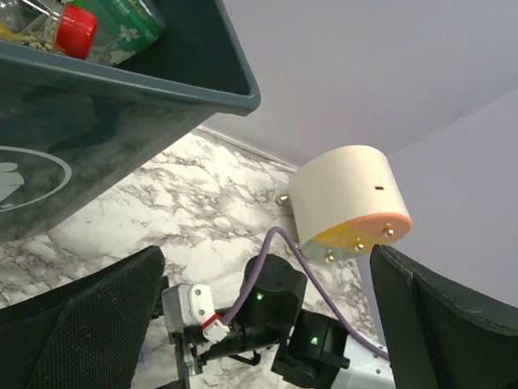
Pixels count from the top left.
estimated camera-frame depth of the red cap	243 millimeters
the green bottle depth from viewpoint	281 millimeters
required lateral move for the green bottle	Left
